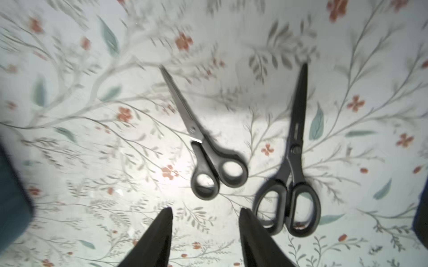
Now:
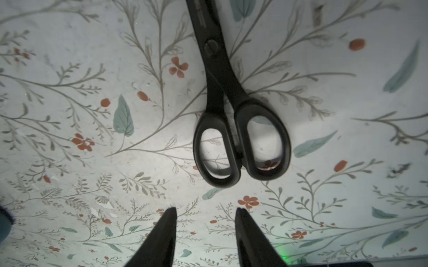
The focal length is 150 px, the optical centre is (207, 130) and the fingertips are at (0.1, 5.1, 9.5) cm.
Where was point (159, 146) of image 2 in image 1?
[228, 192]
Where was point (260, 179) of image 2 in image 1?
[291, 235]
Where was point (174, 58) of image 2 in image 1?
[267, 144]
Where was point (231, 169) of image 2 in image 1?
[275, 222]
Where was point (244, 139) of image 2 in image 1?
[294, 204]
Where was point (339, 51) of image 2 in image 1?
[355, 171]
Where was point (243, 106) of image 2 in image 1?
[301, 184]
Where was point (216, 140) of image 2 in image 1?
[270, 198]
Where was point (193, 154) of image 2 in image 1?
[254, 204]
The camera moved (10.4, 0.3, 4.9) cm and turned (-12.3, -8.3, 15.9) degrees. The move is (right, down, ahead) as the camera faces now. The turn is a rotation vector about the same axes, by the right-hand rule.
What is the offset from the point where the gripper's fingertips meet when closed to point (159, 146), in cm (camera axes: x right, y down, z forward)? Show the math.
Match in image 1: (228, 192)
Lens distortion: small
With the camera's turn undone = (228, 192) rotated by (12.3, 8.3, -15.9) degrees = (260, 148)
Shift in x = 260 - 159 = 101 px
Pixels from centre = 260 - 207 = 53 px
Depth = (focal length × move right - pixels from centre × move ahead) / shift = (150 × 10.4 - 53 × 4.9) / 101 = (1560 - 259.7) / 101 = 1300.3 / 101 = 12.9 cm
Right of the camera = (x - centre x) × depth / focal length = (159 - 207) × 12.9 / 150 = -4.1 cm
Down from the camera = (y - centre y) × depth / focal length = (146 - 130) × 12.9 / 150 = 1.4 cm
Offset = (right, down, depth) - fingertips = (-4.1, 1.4, 12.9) - (0.1, 5.1, 9.5) = (-4.2, -3.7, 3.4) cm
Is that point where the fingertips would close? no
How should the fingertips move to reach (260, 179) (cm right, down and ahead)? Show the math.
Match in image 1: (291, 235)
Lens distortion: small
With the camera's turn undone = (291, 235) rotated by (12.3, 8.3, -15.9) degrees = (333, 173)
Shift in x = 333 - 260 = 73 px
Pixels from centre = 333 - 207 = 126 px
Depth = (focal length × move right - pixels from centre × move ahead) / shift = (150 × 10.4 - 126 × 4.9) / 73 = (1560 - 617.4) / 73 = 942.6 / 73 = 12.9 cm
Right of the camera ≈ 4.5 cm
Down from the camera ≈ 4.0 cm
Offset = (right, down, depth) - fingertips = (4.5, 4.0, 12.9) - (0.1, 5.1, 9.5) = (4.4, -1.1, 3.4) cm
Is that point where the fingertips would close? no
